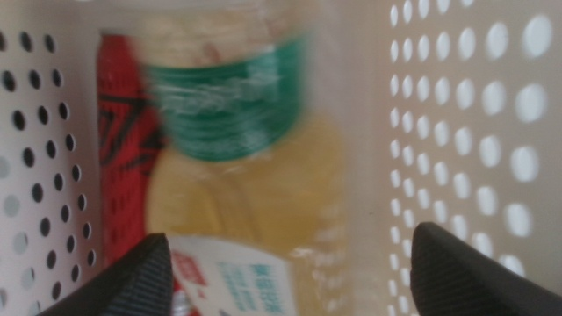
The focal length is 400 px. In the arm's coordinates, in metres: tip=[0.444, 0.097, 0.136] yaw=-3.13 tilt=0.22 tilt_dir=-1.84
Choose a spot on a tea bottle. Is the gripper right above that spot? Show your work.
Tea bottle: pixel (255, 167)
Where the gripper would land: (281, 199)
Offset right in the picture ≈ -0.012 m
Offset up in the picture ≈ 0.015 m
Picture right, in the arm's axes = (cos(yaw), sin(yaw)) = (cos(-3.13), sin(-3.13)) = (-1.000, -0.012)
Picture up, in the arm's axes = (-sin(yaw), cos(yaw)) = (0.012, -1.000)
Move = offset right × picture right + offset up × picture up = -0.012 × (-1.000, -0.012) + 0.015 × (0.012, -1.000) = (0.012, -0.015) m
New position = tip + move = (0.444, 0.097) + (0.012, -0.015) = (0.456, 0.082) m
Distance to move = √(0.012² + (-0.015)²) = 0.019 m
Lined up (within 0.02 m)? 0.019 < 0.02, so yes
